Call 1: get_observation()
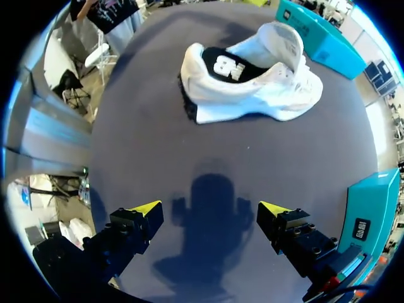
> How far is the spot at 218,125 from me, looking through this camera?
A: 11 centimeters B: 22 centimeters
B
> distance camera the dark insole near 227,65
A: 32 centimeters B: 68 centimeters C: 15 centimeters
C
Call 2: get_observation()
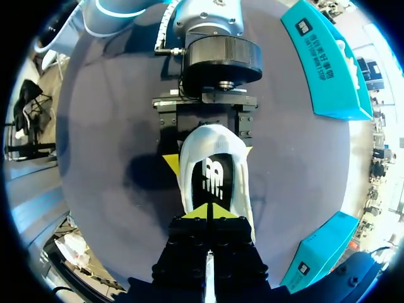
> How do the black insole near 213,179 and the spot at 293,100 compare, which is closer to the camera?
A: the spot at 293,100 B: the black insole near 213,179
B
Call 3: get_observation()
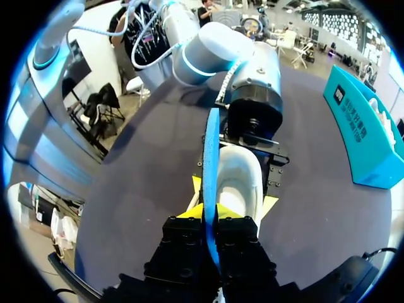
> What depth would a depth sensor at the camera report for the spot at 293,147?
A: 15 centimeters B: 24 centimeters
B
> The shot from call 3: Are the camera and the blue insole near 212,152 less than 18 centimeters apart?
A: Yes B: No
A
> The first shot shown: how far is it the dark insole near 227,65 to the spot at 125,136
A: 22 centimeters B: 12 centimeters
A
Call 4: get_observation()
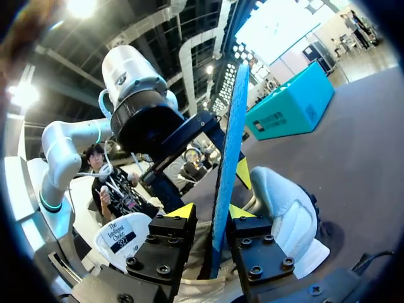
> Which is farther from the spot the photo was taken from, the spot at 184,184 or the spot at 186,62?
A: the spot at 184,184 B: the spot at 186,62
B
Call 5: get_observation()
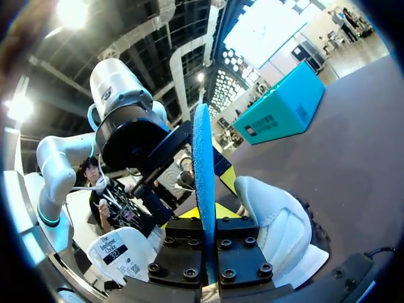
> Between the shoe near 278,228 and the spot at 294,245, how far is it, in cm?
2 centimeters
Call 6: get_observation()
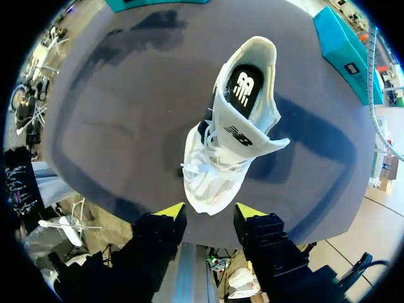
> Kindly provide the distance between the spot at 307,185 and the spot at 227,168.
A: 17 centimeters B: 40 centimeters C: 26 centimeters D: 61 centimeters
C
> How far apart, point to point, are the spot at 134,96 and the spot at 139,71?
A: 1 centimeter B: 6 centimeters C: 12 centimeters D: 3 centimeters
B
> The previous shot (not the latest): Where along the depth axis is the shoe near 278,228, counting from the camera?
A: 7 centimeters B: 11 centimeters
A
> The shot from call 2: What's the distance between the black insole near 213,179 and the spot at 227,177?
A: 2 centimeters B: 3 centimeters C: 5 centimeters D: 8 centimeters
A
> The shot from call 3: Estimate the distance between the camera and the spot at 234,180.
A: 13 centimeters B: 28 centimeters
A
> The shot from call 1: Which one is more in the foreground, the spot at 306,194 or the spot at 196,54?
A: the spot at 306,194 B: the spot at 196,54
B
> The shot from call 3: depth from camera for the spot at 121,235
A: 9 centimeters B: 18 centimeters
B
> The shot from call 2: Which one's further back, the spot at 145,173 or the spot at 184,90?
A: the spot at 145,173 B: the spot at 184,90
A
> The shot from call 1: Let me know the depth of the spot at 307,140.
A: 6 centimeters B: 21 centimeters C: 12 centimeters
B
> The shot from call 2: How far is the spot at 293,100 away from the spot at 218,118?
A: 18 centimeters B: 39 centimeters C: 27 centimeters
A
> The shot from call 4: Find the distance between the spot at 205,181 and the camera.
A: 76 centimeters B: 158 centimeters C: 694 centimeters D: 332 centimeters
A
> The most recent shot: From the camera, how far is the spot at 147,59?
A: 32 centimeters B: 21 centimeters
B
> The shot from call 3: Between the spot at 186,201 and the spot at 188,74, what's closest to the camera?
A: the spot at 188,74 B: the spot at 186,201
B
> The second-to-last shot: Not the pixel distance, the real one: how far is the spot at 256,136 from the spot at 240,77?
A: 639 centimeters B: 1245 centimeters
A
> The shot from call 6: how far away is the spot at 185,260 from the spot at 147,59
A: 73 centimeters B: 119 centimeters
A
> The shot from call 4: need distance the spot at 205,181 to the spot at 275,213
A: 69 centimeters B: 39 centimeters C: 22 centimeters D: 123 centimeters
A
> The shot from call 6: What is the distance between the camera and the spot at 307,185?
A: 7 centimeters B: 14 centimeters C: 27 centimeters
C
